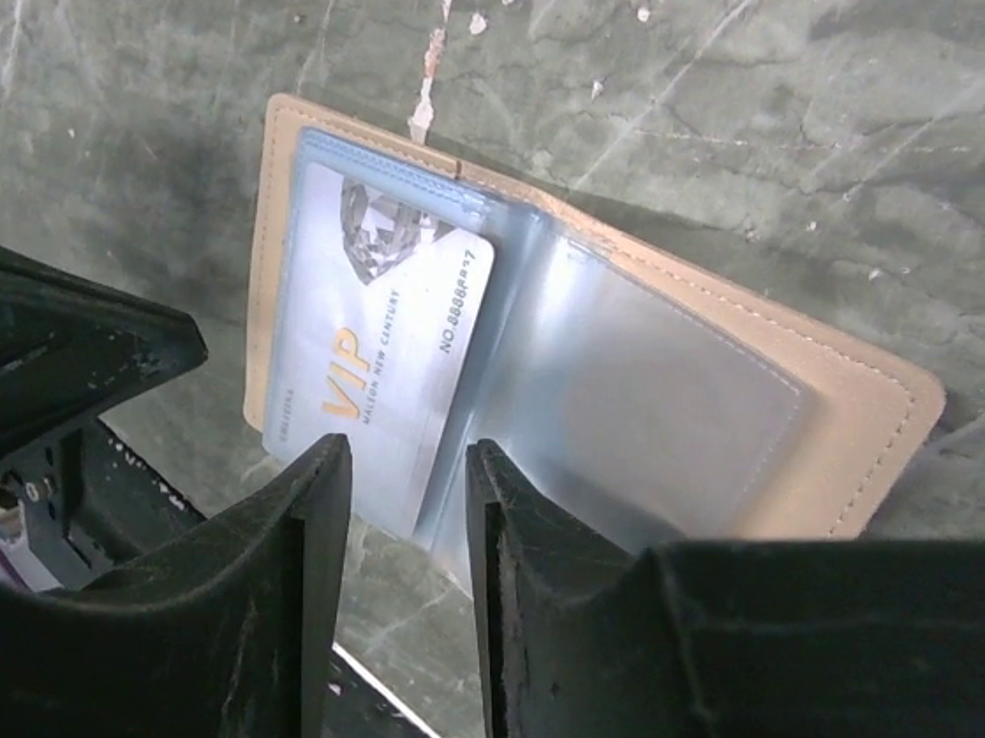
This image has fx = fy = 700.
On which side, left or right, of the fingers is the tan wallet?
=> right
